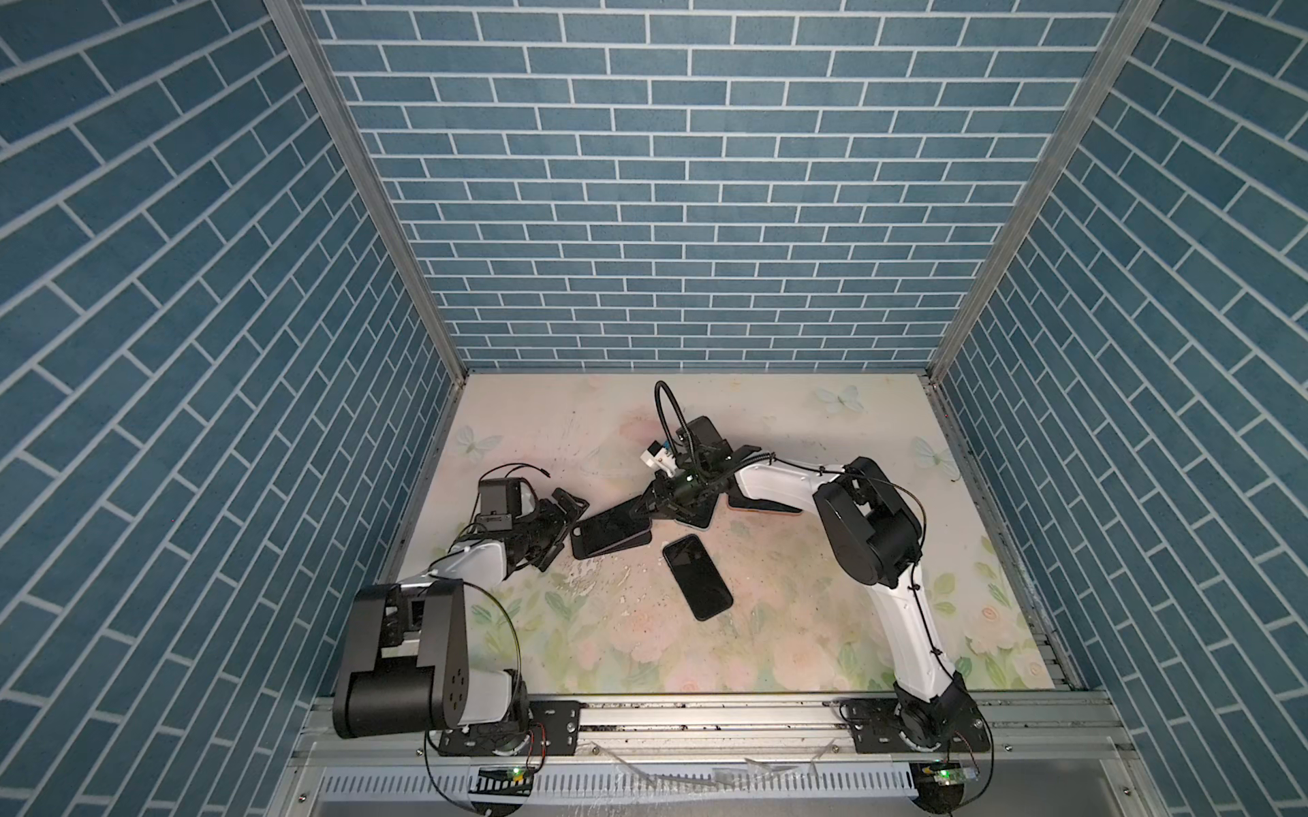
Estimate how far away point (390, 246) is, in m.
0.98
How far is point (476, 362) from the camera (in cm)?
125.6
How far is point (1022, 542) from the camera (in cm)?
98.2
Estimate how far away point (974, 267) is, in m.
1.06
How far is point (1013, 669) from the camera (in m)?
0.81
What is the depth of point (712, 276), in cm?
106.6
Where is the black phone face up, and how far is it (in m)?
(700, 584), 0.892 m
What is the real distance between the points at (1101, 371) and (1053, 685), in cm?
50.7
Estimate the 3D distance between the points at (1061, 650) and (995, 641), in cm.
14.9
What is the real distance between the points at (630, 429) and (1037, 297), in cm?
84.0
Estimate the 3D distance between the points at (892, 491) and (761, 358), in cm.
68.5
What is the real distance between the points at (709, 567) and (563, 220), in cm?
71.2
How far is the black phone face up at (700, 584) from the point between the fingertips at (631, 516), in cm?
17.4
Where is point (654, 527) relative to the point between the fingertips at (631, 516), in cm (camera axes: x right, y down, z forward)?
4.0, 3.1, 5.1
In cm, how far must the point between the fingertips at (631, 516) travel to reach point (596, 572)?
12.0
